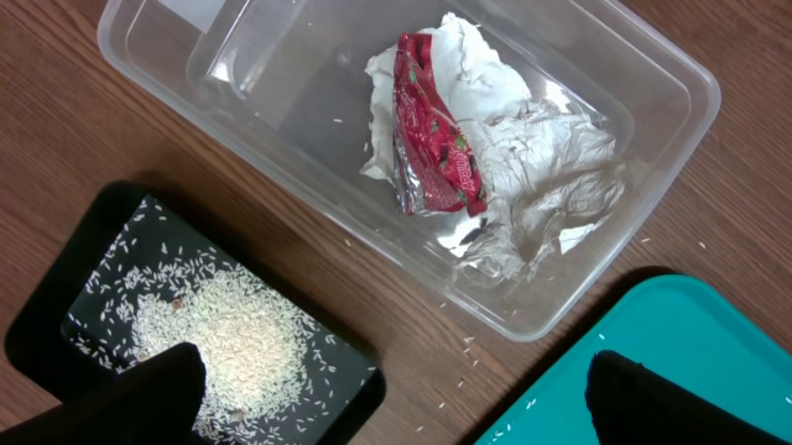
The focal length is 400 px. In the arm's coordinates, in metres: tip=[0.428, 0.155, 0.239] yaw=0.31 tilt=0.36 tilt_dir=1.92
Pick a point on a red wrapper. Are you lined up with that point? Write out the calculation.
Red wrapper: at (441, 186)
Going straight down, the gripper lands at: (399, 248)
Error right in the picture ≈ 0.028 m
Error up in the picture ≈ 0.041 m
Picture right, in the arm's axes = (cos(yaw), sin(yaw)) = (cos(0.31), sin(0.31)) = (0.952, 0.305)
Picture up, in the arm's axes = (-sin(yaw), cos(yaw)) = (-0.305, 0.952)
Move = error right · picture right + error up · picture up = 0.028 · (0.952, 0.305) + 0.041 · (-0.305, 0.952) = (0.014, 0.048) m
New position = tip + move = (0.428, 0.155) + (0.014, 0.048) = (0.442, 0.203) m
Length of the move = √(0.014² + 0.048²) = 0.050 m
Lined up (within 0.02 m)? 0.050 ≥ 0.02, so no
